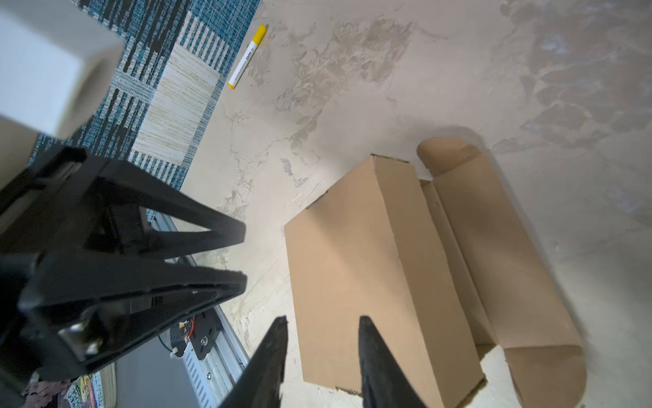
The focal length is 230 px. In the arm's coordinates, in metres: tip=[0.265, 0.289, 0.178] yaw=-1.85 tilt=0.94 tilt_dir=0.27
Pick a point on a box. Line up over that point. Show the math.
Box: at (367, 261)
Spot straight below the gripper: (382, 311)
Gap right in the image ~ -0.009 m
Gap up in the image ~ 0.031 m
Image right, in the arm's axes = (cos(yaw), sin(yaw)) = (cos(-1.85), sin(-1.85)) = (-0.276, -0.961)
Image up, in the arm's axes = (-sin(yaw), cos(yaw)) = (0.961, -0.276)
Move = gap right * image right + gap up * image up = -0.009 * (-0.276, -0.961) + 0.031 * (0.961, -0.276) = (0.032, 0.000) m
Target = tip + move = (0.265, 0.289) + (0.032, 0.000) = (0.297, 0.289) m
Distance to move = sqrt(0.032**2 + 0.000**2) = 0.032 m
Lined up before moving (within 0.02 m)? 0.032 >= 0.02, so no
